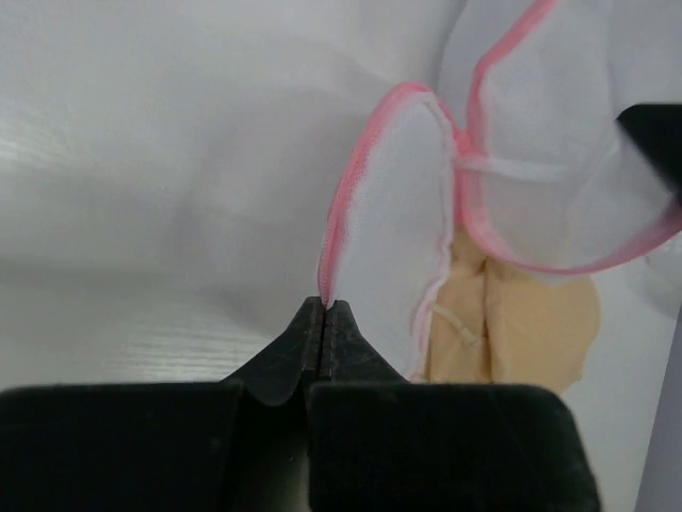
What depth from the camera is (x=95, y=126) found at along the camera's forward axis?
0.15 meters

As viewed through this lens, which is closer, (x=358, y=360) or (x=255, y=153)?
(x=358, y=360)

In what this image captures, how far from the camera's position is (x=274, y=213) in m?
0.20

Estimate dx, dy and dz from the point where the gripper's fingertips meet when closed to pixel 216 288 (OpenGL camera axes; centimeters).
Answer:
(-5.2, 0.4, -3.8)

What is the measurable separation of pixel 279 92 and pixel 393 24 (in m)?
0.09

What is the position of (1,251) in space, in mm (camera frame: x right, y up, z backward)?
(-117, 4, -141)

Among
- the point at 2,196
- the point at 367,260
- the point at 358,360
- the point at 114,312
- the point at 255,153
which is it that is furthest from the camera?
the point at 367,260

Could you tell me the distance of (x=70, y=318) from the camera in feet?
0.51

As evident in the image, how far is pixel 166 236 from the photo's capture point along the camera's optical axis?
0.564 feet

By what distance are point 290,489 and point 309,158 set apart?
0.547 feet

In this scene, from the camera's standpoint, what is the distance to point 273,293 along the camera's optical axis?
0.20 m

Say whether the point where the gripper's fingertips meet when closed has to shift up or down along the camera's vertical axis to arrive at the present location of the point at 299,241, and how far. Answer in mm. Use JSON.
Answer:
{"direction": "up", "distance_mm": 26}

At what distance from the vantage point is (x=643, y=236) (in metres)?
0.21

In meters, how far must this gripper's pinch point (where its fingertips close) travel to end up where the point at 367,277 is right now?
0.09

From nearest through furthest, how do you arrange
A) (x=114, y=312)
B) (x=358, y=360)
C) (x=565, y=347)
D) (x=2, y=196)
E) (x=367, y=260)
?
(x=358, y=360) < (x=2, y=196) < (x=114, y=312) < (x=367, y=260) < (x=565, y=347)

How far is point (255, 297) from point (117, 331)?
0.06 meters

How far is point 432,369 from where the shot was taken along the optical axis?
0.27 meters

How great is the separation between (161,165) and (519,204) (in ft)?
0.60

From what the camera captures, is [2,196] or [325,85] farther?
[325,85]

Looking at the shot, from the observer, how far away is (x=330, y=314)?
0.12m

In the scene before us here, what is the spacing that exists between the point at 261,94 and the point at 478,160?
0.12m

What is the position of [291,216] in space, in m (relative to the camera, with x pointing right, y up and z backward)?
(-0.026, 0.023, -0.206)

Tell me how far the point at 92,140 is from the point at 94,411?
0.15 meters

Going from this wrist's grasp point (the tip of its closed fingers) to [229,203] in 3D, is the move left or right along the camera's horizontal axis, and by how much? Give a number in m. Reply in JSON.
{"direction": "left", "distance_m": 0.045}

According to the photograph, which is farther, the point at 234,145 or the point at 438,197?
the point at 438,197

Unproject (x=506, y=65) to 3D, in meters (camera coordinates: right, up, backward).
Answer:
(0.080, 0.097, -0.204)

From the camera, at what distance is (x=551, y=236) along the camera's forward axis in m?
0.23
